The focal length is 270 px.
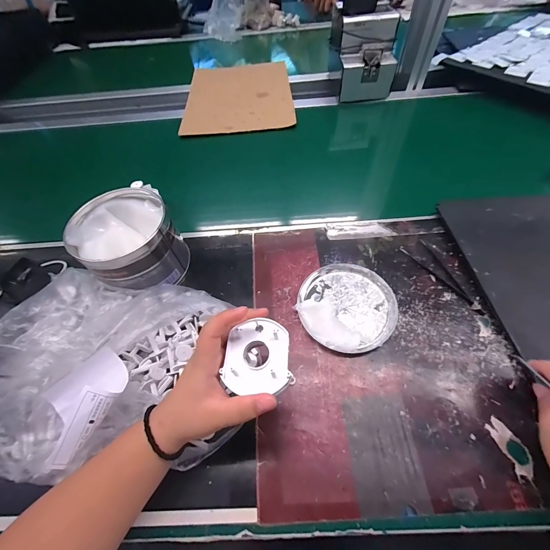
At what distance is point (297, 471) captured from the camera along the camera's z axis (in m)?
0.28

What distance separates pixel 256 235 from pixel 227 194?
1.541 ft

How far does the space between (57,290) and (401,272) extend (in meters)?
0.48

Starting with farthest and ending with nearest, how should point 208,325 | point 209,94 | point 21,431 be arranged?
point 209,94
point 21,431
point 208,325

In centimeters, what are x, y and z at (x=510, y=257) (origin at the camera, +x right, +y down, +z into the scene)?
(33.6, -2.5, 38.9)

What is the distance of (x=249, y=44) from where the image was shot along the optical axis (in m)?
1.08

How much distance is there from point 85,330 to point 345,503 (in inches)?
12.96

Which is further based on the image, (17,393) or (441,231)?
(441,231)

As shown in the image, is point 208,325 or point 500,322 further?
point 500,322

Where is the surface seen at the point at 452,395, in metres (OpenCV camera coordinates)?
(0.202, 0.137, 0.310)

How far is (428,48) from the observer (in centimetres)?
63.6

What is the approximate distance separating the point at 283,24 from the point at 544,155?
0.99m

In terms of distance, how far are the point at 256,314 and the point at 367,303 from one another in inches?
7.26

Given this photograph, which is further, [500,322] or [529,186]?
[529,186]

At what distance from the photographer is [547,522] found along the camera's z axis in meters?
0.25

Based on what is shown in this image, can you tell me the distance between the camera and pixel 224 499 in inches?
10.84

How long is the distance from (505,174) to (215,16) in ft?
3.41

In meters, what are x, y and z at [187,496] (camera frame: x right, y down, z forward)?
(-0.088, 0.222, 0.273)

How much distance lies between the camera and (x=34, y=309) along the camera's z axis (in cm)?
33.3

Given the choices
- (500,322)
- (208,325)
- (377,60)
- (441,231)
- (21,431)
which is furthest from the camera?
(377,60)

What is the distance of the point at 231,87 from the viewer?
0.75 metres

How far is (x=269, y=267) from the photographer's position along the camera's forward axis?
0.42 meters

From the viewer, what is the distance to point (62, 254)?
1.539 ft
